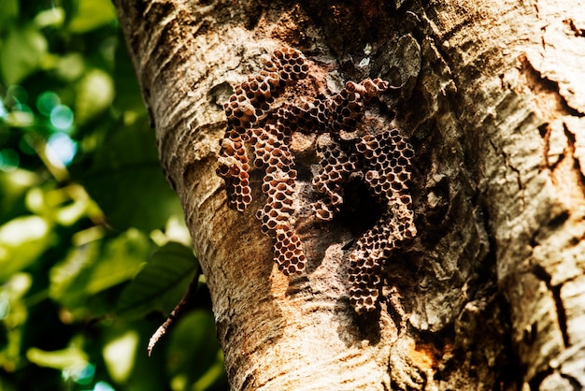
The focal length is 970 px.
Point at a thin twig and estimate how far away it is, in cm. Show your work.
Location: (175, 311)
Opposite edges: (149, 356), (200, 267)
Span in pixels = √((200 - 149)² + (356 - 267)²) = 103 px
Physical span ≈ 6.0 cm
Distance from the camera = focal length · physical span / span in pixels = 970 · 6.0 / 103 = 56.5 cm
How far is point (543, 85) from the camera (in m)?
0.45
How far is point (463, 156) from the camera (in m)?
0.47
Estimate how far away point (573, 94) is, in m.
0.45
